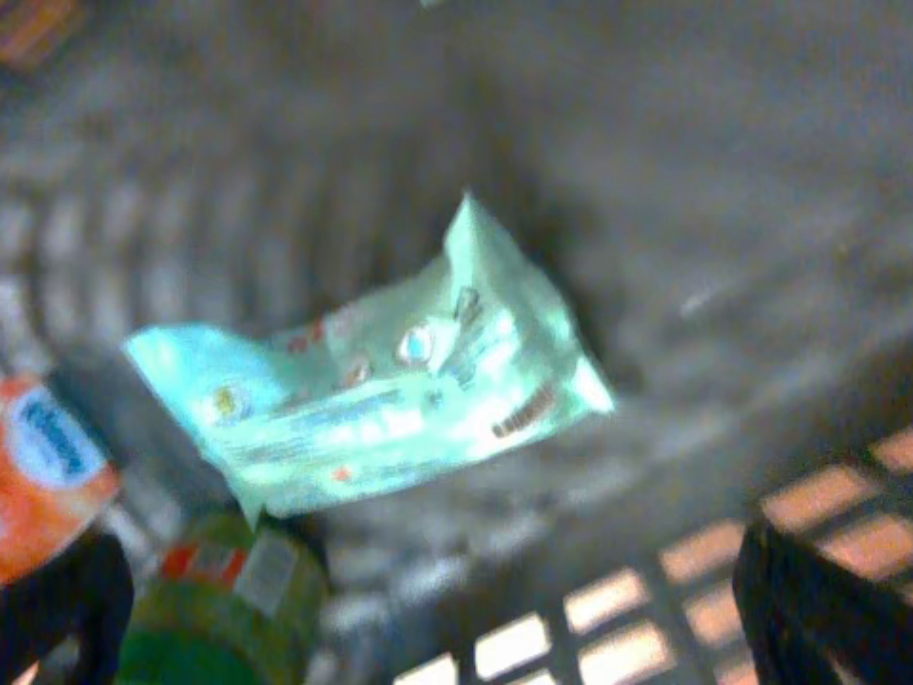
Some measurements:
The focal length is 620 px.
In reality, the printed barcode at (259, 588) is 15mm wide.
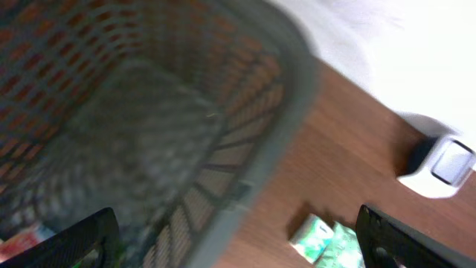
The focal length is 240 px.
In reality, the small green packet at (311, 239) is 58mm wide.
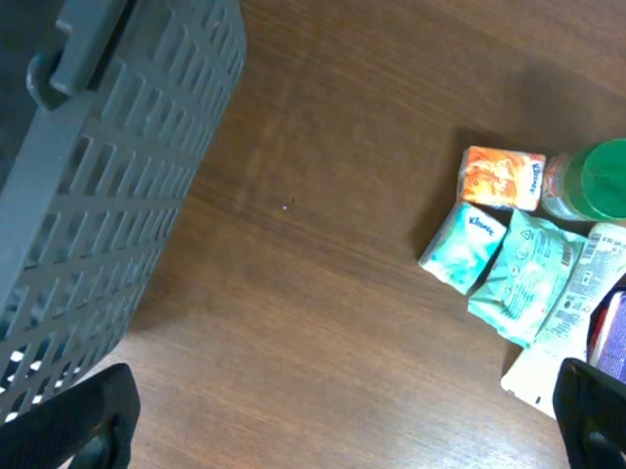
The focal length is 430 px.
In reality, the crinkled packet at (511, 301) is 63mm wide.
